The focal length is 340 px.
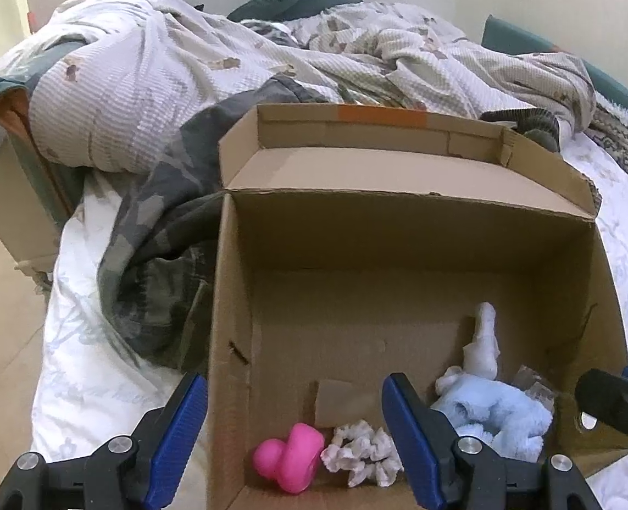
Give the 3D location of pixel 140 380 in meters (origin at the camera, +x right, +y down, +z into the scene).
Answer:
(-0.143, 0.101, 0.238)

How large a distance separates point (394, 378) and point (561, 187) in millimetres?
267

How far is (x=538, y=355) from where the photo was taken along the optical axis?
0.829 ft

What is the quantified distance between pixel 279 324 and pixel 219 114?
0.783 ft

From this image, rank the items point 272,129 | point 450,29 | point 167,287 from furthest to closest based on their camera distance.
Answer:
1. point 450,29
2. point 272,129
3. point 167,287

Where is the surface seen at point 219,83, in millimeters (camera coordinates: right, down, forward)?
(-121, -232, 398)

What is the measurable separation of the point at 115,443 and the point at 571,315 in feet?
1.04

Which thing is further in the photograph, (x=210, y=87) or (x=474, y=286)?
(x=210, y=87)

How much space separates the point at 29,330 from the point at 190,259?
921mm

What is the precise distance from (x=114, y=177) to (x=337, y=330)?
14.84 inches

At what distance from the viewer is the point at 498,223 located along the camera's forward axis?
216mm

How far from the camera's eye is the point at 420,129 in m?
0.34

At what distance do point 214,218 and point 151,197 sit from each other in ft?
0.20

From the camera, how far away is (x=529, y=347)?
256 millimetres

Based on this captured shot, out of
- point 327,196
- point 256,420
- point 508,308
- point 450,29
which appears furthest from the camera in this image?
point 450,29

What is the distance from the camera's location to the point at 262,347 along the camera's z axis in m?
0.25

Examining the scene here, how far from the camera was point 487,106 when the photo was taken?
416 millimetres

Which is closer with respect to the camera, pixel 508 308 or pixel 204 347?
pixel 204 347

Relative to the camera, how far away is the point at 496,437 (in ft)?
0.56

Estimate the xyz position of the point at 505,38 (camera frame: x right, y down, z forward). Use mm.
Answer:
(813, -934, 1042)

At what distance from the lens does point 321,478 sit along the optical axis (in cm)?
20.0

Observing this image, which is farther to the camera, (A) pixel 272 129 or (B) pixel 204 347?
(A) pixel 272 129

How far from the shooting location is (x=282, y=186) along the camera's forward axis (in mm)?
197
